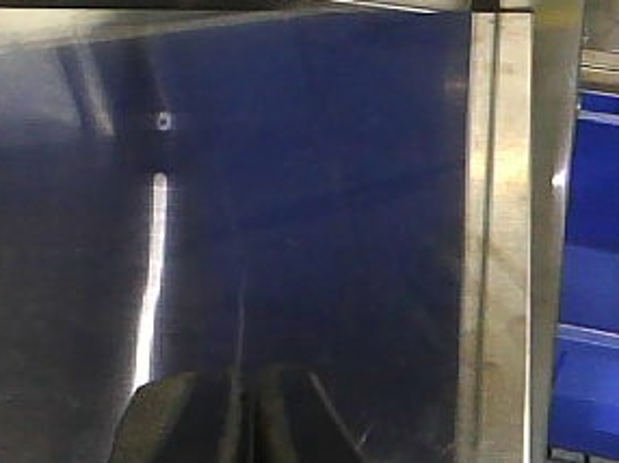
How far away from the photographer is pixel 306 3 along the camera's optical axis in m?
0.669

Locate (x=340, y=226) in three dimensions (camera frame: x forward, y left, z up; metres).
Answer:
(0.495, -0.015, 0.002)

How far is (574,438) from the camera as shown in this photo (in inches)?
42.00

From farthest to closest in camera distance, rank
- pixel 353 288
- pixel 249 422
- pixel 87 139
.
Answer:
pixel 87 139 → pixel 353 288 → pixel 249 422

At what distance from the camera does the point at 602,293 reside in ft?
4.189

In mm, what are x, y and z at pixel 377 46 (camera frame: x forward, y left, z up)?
(612, -39, 106)

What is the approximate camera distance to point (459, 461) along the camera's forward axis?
39.3cm

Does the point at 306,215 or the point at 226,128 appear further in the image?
the point at 226,128

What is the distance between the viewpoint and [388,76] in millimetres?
587

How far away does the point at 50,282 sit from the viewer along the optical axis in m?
0.475

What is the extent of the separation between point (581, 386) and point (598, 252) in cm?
34.8

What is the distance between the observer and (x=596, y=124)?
1234 millimetres

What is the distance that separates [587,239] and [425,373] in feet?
3.111

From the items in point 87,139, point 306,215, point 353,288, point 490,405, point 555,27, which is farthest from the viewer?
point 555,27

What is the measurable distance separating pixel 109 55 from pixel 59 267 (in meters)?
0.186

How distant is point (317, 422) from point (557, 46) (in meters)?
0.563

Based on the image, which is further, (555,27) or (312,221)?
(555,27)

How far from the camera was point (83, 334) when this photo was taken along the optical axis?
0.449m

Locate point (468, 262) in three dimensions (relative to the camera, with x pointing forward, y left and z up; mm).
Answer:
(470, -69, -14)

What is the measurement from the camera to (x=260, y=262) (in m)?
0.479

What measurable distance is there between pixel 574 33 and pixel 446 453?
0.322 metres

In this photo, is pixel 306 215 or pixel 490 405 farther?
pixel 306 215

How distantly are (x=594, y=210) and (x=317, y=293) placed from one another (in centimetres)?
90.7
